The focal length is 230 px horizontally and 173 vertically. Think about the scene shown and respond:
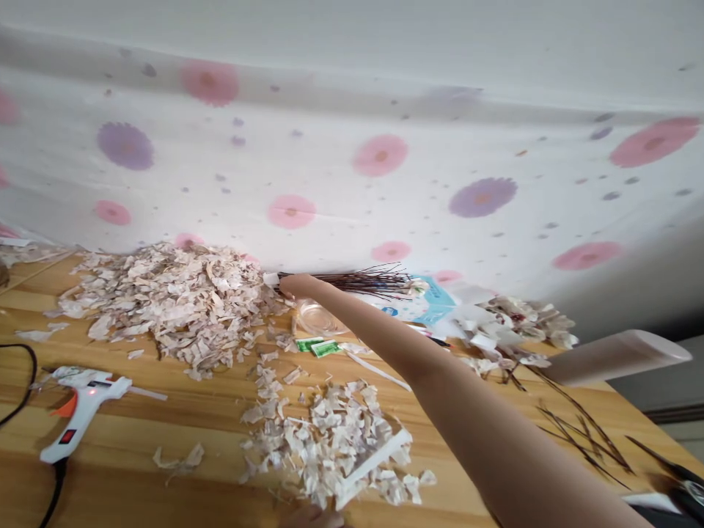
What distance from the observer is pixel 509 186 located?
19.26 inches

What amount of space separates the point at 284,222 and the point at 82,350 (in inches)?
18.04

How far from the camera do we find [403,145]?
392 millimetres

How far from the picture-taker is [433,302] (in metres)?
0.565

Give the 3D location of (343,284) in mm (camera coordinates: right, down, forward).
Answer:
(-23, 60, 529)

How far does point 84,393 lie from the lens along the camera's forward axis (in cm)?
21.1

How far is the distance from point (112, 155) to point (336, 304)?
0.502 metres

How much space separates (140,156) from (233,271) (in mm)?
323

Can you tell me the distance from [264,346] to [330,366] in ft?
0.405

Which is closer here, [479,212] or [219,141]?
[219,141]

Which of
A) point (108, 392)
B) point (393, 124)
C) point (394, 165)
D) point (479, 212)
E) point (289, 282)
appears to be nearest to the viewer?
point (108, 392)

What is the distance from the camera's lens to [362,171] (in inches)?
16.04

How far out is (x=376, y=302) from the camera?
1.735 ft

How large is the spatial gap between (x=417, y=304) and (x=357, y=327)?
0.757 feet

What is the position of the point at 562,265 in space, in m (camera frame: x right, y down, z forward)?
(0.429, 0.002, 0.693)

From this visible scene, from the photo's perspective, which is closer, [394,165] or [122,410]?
[122,410]

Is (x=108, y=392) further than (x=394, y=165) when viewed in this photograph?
No

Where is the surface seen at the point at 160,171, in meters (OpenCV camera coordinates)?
(-0.326, -0.220, 0.318)

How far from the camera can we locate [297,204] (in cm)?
42.8

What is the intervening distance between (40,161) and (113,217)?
0.518ft

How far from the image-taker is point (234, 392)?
12.50 inches

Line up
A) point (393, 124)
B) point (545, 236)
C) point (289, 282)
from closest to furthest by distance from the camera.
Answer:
point (393, 124), point (289, 282), point (545, 236)

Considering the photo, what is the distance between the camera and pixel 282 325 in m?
0.454
